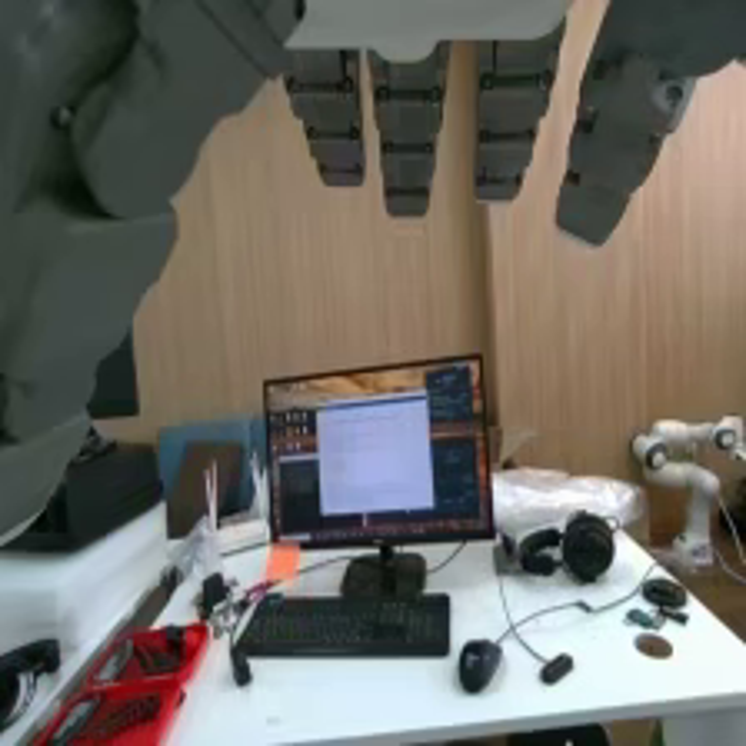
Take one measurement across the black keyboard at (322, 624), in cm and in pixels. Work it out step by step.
Physical size ≈ 41.9 cm
Opposite edges: (251, 624), (447, 624)
Apparent size = 447 - 251 = 196 px
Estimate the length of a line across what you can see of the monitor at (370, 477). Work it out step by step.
Physical size ≈ 51.7 cm
Opposite edges: (271, 484), (487, 469)
Apparent size = √((487 - 271)² + (484 - 469)²) = 217 px
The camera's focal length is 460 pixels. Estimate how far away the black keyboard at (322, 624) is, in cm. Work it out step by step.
Depth = focal length × physical size / apparent size = 460 × 41.9 / 196 = 98.3 cm
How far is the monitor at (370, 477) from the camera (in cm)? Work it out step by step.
Depth = focal length × physical size / apparent size = 460 × 51.7 / 217 = 109.6 cm
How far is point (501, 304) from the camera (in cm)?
248.8
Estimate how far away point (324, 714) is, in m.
0.758
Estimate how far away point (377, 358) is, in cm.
272.5
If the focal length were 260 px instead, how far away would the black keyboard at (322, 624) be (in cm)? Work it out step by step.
Depth = focal length × physical size / apparent size = 260 × 41.9 / 196 = 55.6 cm
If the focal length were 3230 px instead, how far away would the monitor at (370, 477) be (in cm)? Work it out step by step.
Depth = focal length × physical size / apparent size = 3230 × 51.7 / 217 = 769.5 cm
